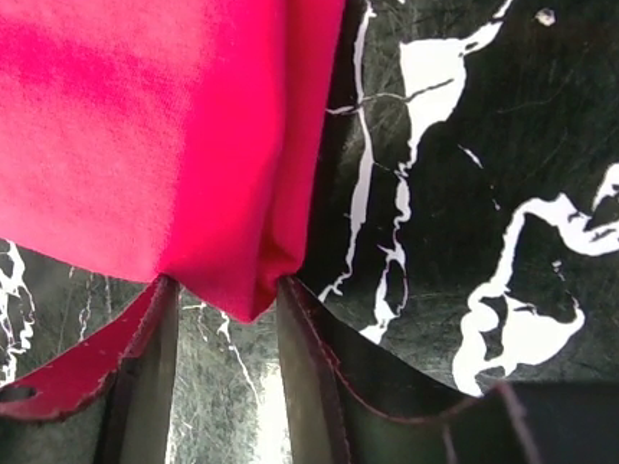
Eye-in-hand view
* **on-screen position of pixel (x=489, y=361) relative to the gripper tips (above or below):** Below
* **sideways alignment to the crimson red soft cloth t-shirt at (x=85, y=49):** Left 3.2 centimetres
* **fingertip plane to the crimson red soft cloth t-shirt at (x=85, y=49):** 3.0 centimetres
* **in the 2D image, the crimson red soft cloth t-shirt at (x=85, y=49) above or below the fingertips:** Above
